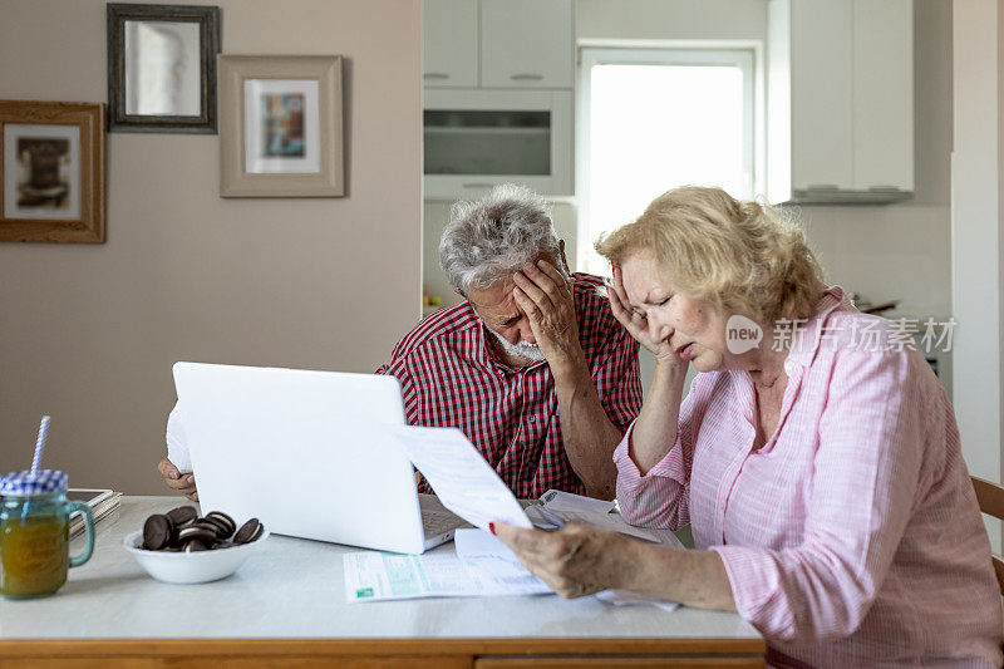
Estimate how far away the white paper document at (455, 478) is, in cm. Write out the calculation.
Edge pixels: (395, 429), (532, 526)
Real size ≈ 20.4 cm
Apparent size = √((532 - 395)² + (526 - 429)²) = 168 px
Focal length ≈ 950 px
Distance = focal length · real size / apparent size = 950 · 20.4 / 168 = 115.4 cm
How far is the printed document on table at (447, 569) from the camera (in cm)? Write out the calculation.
Edge pixels: (346, 595), (549, 588)
Real size ≈ 26.1 cm
Apparent size = √((549 - 346)² + (595 - 588)²) = 203 px
Distance = focal length · real size / apparent size = 950 · 26.1 / 203 = 122.1 cm
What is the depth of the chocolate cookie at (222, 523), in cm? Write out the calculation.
Edge pixels: (211, 511), (231, 538)
Real size ≈ 4.3 cm
Apparent size = √((231 - 211)² + (538 - 511)²) = 34 px
Distance = focal length · real size / apparent size = 950 · 4.3 / 34 = 120.1 cm
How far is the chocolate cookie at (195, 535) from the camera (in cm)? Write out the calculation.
Edge pixels: (179, 532), (215, 539)
Real size ≈ 4.7 cm
Apparent size = √((215 - 179)² + (539 - 532)²) = 37 px
Distance = focal length · real size / apparent size = 950 · 4.7 / 37 = 120.7 cm
